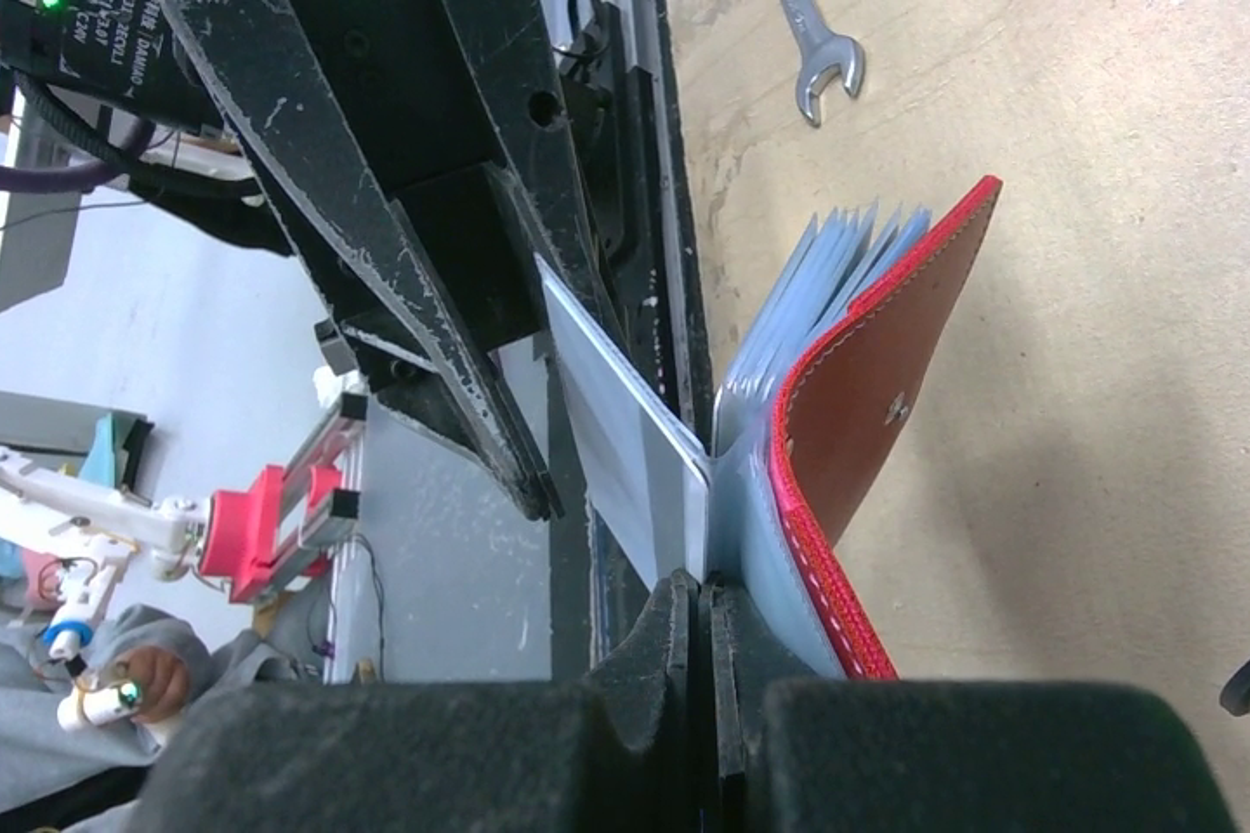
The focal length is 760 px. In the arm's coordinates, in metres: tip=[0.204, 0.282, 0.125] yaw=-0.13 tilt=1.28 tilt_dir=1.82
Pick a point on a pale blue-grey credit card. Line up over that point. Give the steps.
Pale blue-grey credit card: pixel (632, 417)
Spot straight below the gripper: (1014, 638)
Offset right in the picture: about 0.004 m
Offset up in the picture: about 0.035 m
Picture right, in the arm's axes = (cos(yaw), sin(yaw)) = (cos(-0.13), sin(-0.13)) = (0.992, -0.130)
Picture up, in the arm's axes = (-sin(yaw), cos(yaw)) = (0.130, 0.992)
Move = offset right * picture right + offset up * picture up = 0.004 * (0.992, -0.130) + 0.035 * (0.130, 0.992) = (0.009, 0.034) m
Target = tip + move = (0.204, 0.282) + (0.009, 0.034) = (0.213, 0.316) m
Length of the move = sqrt(0.009^2 + 0.034^2) = 0.035 m
Lined up to begin with (within 0.02 m)? 0.035 >= 0.02, so no
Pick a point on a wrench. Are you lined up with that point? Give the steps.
Wrench: pixel (823, 63)
Spot straight below the gripper: (1014, 638)
Offset right in the picture: about -0.042 m
Offset up in the picture: about 0.243 m
Picture right, in the arm's axes = (cos(yaw), sin(yaw)) = (cos(-0.13), sin(-0.13)) = (0.992, -0.130)
Picture up, in the arm's axes = (-sin(yaw), cos(yaw)) = (0.130, 0.992)
Move = offset right * picture right + offset up * picture up = -0.042 * (0.992, -0.130) + 0.243 * (0.130, 0.992) = (-0.010, 0.247) m
Target = tip + move = (0.204, 0.282) + (-0.010, 0.247) = (0.194, 0.529) m
Length of the move = sqrt((-0.010)^2 + 0.247^2) = 0.247 m
Lined up (within 0.02 m)? 0.247 >= 0.02, so no
